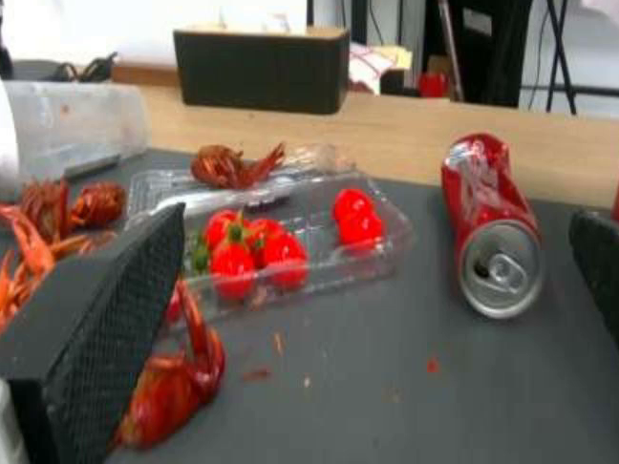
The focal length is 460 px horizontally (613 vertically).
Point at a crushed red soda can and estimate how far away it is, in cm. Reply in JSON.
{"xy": [499, 250], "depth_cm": 30.0}
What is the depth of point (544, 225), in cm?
40.4
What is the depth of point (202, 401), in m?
0.253
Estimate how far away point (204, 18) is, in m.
0.700
